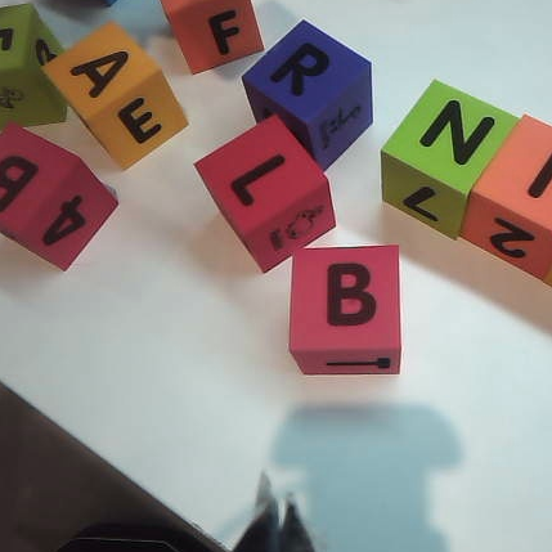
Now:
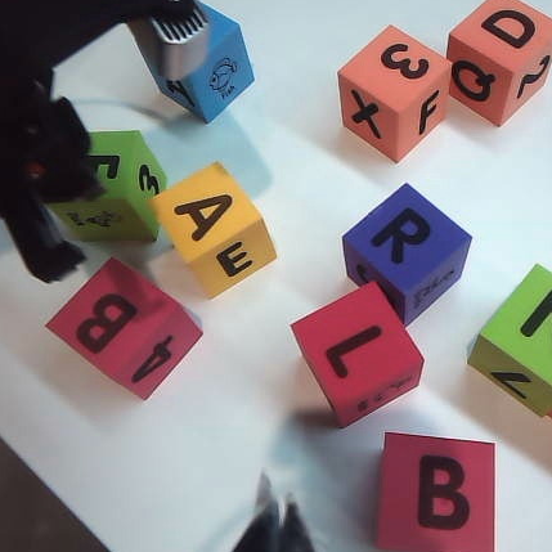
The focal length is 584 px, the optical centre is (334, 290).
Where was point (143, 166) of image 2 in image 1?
[40, 41]
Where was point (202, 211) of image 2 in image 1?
[99, 69]
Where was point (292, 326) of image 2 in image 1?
[196, 165]
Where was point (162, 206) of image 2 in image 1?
[58, 70]
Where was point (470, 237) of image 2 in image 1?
[369, 63]
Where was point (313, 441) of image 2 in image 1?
[235, 289]
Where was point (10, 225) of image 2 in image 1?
out of view
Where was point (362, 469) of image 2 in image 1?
[285, 307]
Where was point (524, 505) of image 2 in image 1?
[442, 319]
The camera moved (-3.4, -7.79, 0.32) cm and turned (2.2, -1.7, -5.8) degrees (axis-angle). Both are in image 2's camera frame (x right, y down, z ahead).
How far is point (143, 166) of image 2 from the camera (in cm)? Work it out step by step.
In image 1: (40, 41)
Lens distortion: small
Corrected for the turn = (40, 41) rotated by (-2.2, 1.7, 5.8) degrees = (90, 44)
Disparity in y = 44 - 166 = -122 px
Pixels from centre = 44 - 290 = -246 px
Depth = (focal length * move down - pixels from centre * move ahead) / disparity = (584 * (-7.79) - (-246) * 0.32) / (-122) = (-4549.36 - (-78.72)) / (-122) = -4470.64 / (-122) = 36.6 cm
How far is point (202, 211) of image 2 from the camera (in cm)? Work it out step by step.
In image 1: (99, 69)
Lens distortion: small
Corrected for the turn = (99, 69) rotated by (-2.2, 1.7, 5.8) degrees = (144, 75)
Disparity in y = 75 - 211 = -136 px
Pixels from centre = 75 - 290 = -215 px
Depth = (focal length * move down - pixels from centre * move ahead) / disparity = (584 * (-7.79) - (-215) * 0.32) / (-136) = (-4549.36 - (-68.8)) / (-136) = -4480.56 / (-136) = 32.9 cm
